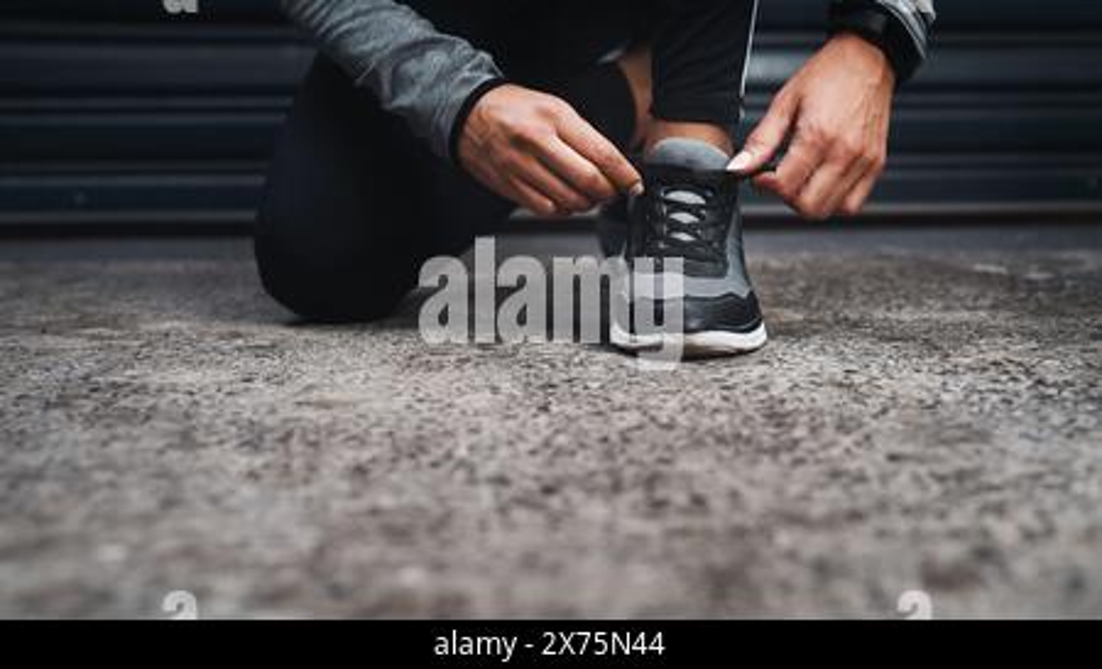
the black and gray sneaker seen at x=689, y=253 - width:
9.2 cm.
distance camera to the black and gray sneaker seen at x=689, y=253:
96.1 cm.
